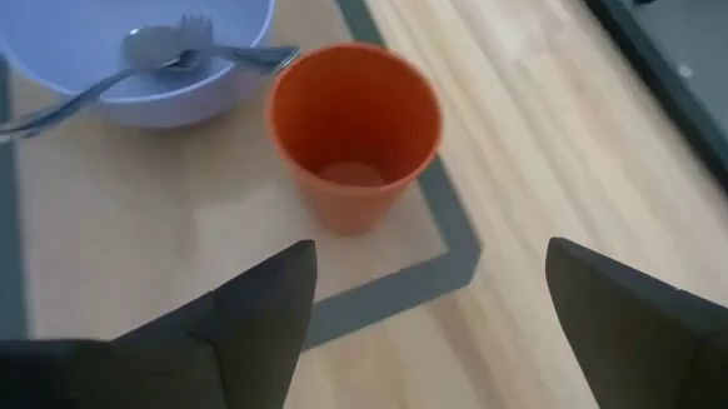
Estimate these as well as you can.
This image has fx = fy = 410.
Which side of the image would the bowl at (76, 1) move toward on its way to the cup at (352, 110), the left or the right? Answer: right
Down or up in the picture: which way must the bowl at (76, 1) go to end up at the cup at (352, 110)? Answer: down
